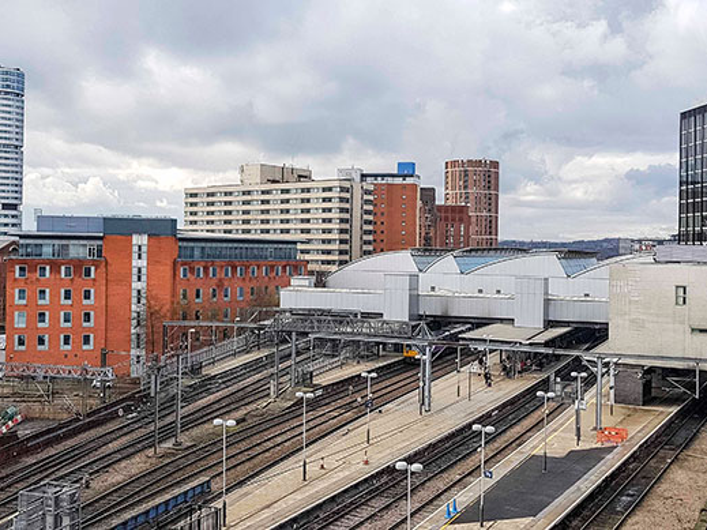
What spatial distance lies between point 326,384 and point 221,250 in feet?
92.0

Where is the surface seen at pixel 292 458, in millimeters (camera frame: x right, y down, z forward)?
(-2627, 8299, 35207)

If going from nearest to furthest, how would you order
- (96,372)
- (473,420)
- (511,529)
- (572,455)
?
(511,529) < (572,455) < (473,420) < (96,372)

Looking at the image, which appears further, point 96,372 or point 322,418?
point 96,372

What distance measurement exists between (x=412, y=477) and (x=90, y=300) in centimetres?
4260

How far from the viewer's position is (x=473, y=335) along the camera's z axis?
51.7 meters

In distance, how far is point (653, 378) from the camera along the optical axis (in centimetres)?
4767

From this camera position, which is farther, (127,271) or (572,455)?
(127,271)

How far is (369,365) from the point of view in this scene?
58426 mm

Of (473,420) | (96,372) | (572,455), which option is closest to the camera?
(572,455)

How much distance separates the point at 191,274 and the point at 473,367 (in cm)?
2946

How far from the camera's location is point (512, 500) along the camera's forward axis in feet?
93.1

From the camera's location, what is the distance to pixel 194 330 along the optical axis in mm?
71692

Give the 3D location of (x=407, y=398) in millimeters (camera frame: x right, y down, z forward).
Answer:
(3165, 7749, 47514)

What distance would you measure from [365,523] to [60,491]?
32.0ft

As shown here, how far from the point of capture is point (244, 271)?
3017 inches

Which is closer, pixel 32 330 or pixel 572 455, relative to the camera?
pixel 572 455

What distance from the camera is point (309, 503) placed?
91.6 ft

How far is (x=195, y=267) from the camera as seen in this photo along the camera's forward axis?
71.9 m

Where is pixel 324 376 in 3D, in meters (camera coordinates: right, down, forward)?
(-1.89, 7.41, 54.42)

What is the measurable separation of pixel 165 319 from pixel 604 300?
35280 mm

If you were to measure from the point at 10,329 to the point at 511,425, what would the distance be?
42268mm

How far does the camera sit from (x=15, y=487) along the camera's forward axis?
32960mm
